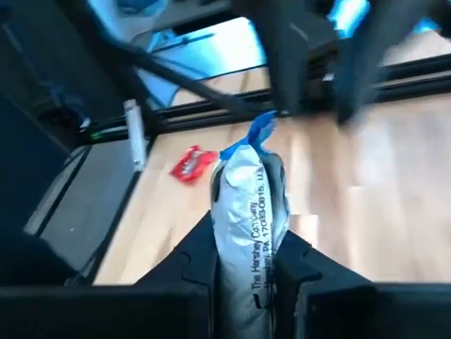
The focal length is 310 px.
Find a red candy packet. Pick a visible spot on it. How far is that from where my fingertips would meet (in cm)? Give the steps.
Where the fingertips would meet: pixel (238, 221), depth ~ 10.9 cm
Red candy packet: pixel (197, 159), depth ~ 60.6 cm
Ahead = object depth - fingertip depth = 60.6 - 10.9 = 49.7 cm
Right of the fingertips ~ -3.2 cm
Down from the fingertips ~ -3.8 cm
Total distance = sqrt(ahead**2 + right**2 + down**2) = sqrt(49.7**2 + (-3.2)**2 + (-3.8)**2) = 49.9 cm
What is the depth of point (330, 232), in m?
0.416
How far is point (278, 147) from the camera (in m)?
0.551
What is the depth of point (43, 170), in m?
2.321
